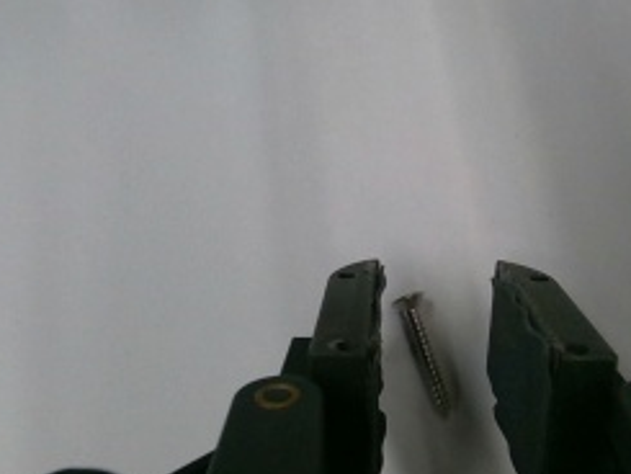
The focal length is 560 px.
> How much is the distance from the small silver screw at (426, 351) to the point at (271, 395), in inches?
2.1 in
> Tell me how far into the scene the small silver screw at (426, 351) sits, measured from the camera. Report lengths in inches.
4.5 in
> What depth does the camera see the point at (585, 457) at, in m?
0.065 m
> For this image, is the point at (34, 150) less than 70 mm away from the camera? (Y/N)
N
